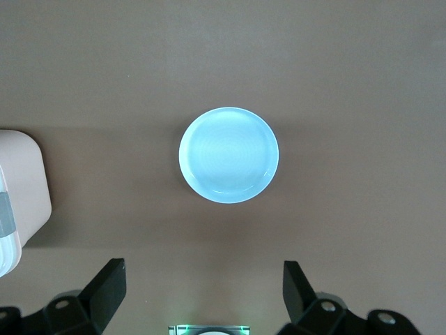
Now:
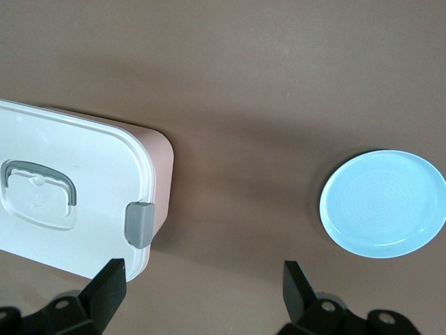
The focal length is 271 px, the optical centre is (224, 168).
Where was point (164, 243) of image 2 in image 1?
[59, 239]
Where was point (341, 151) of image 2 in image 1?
[187, 117]
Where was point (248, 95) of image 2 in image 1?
[94, 82]
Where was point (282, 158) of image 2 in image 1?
[140, 133]
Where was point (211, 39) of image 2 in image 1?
[44, 35]
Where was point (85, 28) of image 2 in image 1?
out of view
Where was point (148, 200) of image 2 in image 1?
[0, 190]
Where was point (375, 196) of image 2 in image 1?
[225, 150]
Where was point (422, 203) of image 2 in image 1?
[262, 147]
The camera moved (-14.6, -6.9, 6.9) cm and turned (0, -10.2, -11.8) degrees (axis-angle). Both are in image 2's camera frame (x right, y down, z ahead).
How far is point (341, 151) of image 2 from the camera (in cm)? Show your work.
Match in image 1: (187, 117)
Lens distortion: small
Corrected for the turn = (187, 117) rotated by (0, 10.2, 11.8) degrees = (246, 116)
Shift in x = 246 - 341 = -95 px
Pixels from centre = 246 - 224 = 22 px
Depth = (focal length * move right - pixels from centre * move ahead) / shift = (271 * (-14.6) - 22 * 6.9) / (-95) = (-3956.6 - 151.8) / (-95) = -4108.4 / (-95) = 43.2 cm
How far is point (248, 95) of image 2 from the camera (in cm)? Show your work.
Match in image 1: (94, 82)
Lens distortion: small
Corrected for the turn = (94, 82) rotated by (0, 10.2, 11.8) degrees = (167, 69)
Shift in x = 167 - 248 = -81 px
Pixels from centre = 167 - 224 = -57 px
Depth = (focal length * move right - pixels from centre * move ahead) / shift = (271 * (-14.6) - (-57) * 6.9) / (-81) = (-3956.6 - (-393.3)) / (-81) = -3563.3 / (-81) = 44.0 cm
